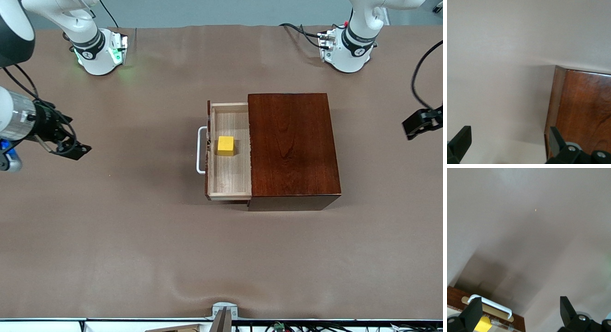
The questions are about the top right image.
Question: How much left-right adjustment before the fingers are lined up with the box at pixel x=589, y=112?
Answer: 22.4 centimeters to the right

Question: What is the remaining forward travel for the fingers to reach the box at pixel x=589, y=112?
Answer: 23.2 centimeters

